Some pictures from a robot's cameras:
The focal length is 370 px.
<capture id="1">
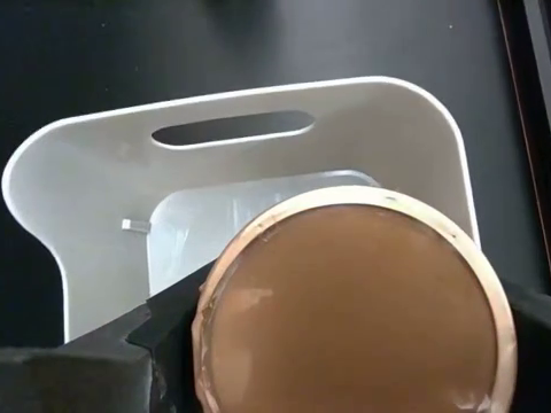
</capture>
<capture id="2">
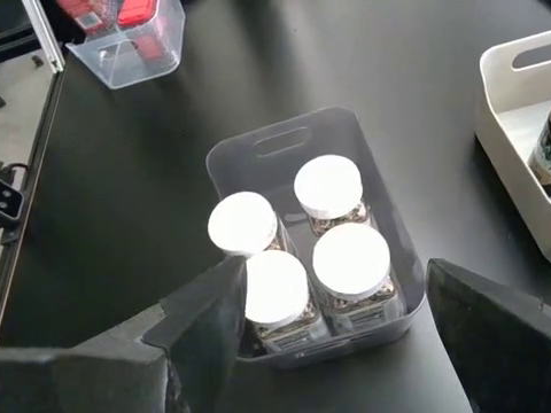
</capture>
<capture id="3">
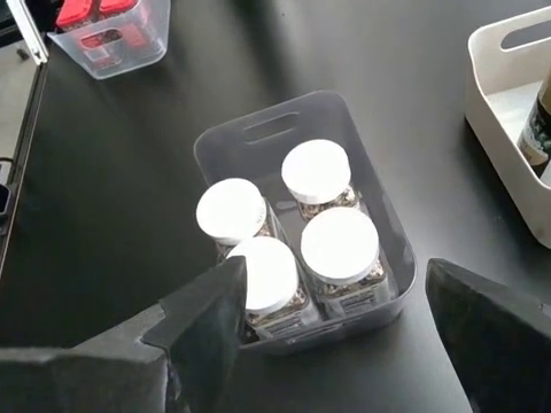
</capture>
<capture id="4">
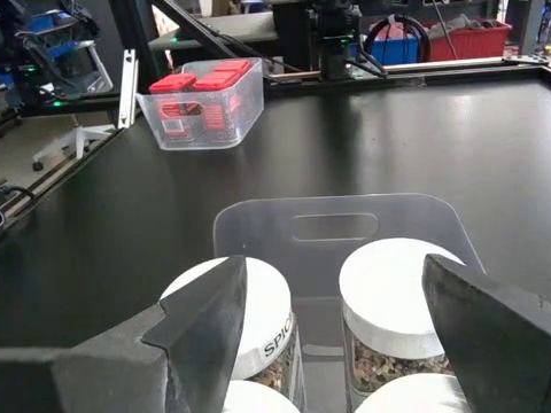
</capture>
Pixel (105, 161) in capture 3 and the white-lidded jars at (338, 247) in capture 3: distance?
15.0 in.

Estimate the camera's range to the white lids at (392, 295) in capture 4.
4.5 in.

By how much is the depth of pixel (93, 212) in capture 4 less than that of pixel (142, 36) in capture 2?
4.7 in.

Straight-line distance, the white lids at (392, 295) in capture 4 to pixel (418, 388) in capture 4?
1.2 in.

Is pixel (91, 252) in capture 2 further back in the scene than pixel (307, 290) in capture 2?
Yes.

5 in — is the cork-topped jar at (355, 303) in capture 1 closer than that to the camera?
Yes.

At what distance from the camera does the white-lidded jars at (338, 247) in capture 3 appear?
8.3 in.

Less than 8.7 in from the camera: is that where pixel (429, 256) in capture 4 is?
Yes.

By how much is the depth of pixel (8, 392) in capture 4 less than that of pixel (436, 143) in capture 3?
12.6 in.

